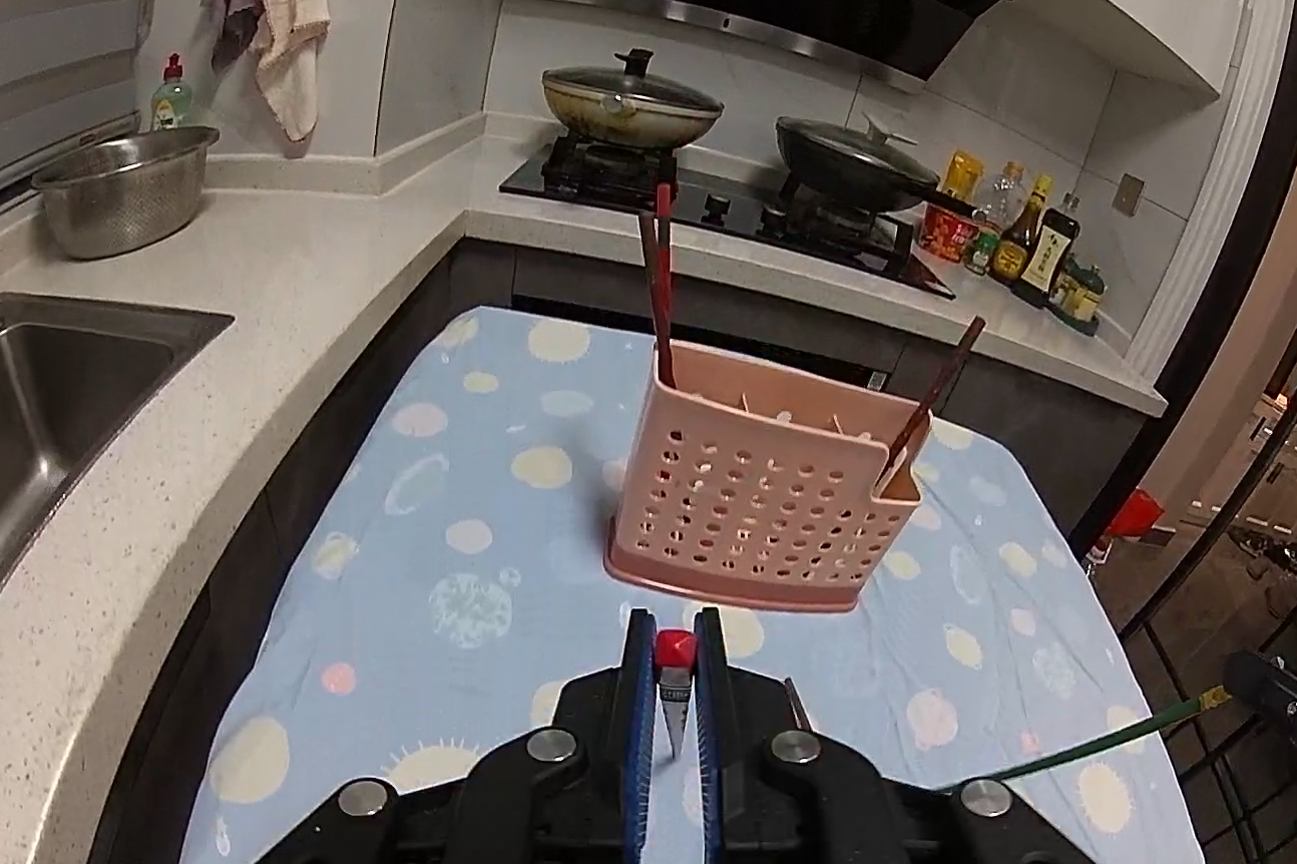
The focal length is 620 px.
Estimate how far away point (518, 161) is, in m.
1.005
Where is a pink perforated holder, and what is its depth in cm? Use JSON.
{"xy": [753, 463], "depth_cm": 33.9}
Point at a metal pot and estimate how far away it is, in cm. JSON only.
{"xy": [619, 106], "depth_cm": 83.1}
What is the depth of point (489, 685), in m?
0.312
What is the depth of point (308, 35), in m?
0.543
